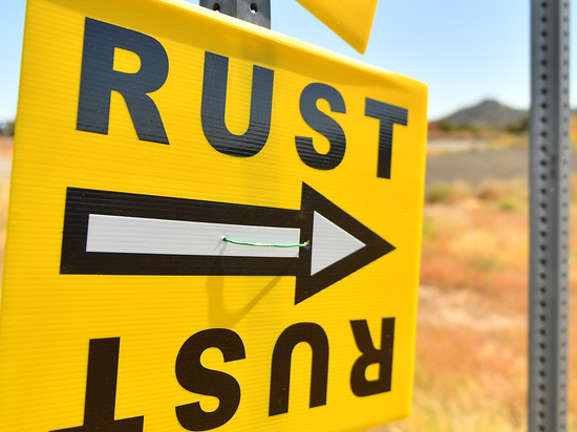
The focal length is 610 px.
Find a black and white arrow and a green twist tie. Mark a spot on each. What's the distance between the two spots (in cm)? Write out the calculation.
Black and white arrow: pixel (205, 237), depth: about 58.8 cm
Green twist tie: pixel (263, 243), depth: about 61.8 cm
Difference in the image plane: about 6.0 cm
Depth difference = 61.8 - 58.8 = 3.0 cm
Distance = sqrt(difference in the image plane^2 + depth difference^2) = sqrt(6.0^2 + 3.0^2) = 6.7 cm
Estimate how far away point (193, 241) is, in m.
0.582
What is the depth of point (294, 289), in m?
0.645
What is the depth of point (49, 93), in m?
0.515
